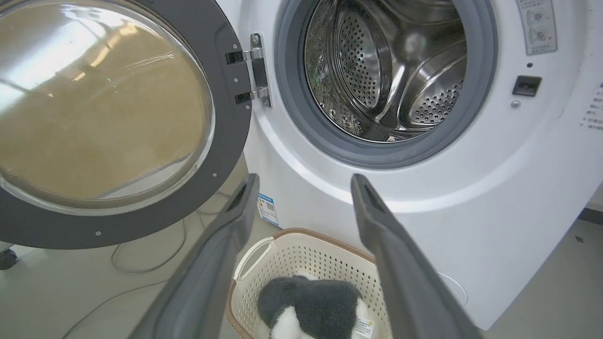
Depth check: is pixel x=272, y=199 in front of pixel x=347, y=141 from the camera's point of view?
No.
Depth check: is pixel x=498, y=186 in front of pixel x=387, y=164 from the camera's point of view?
Yes.
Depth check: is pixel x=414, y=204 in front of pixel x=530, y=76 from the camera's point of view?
No.
